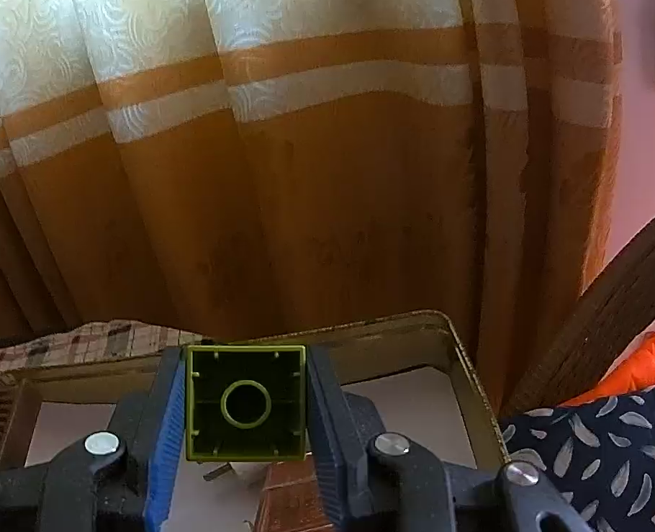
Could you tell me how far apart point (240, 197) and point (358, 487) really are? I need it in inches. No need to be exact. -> Roughly 17 inches.
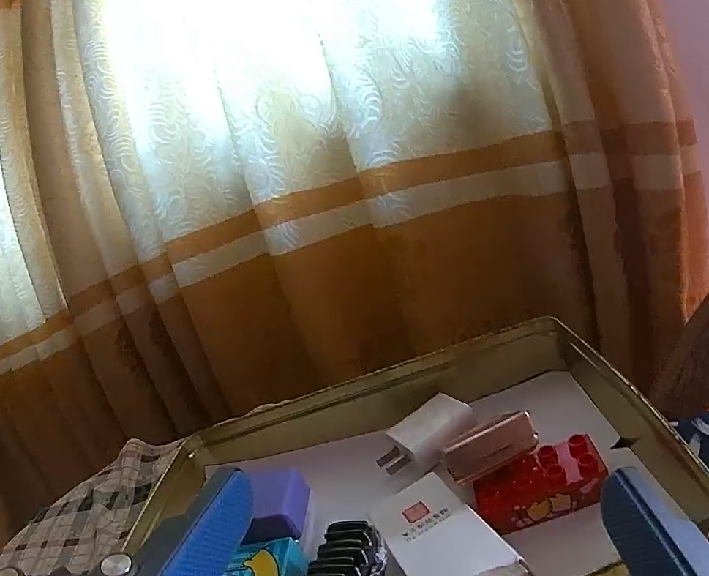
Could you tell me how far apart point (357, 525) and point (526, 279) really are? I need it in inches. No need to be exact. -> Roughly 16 inches.
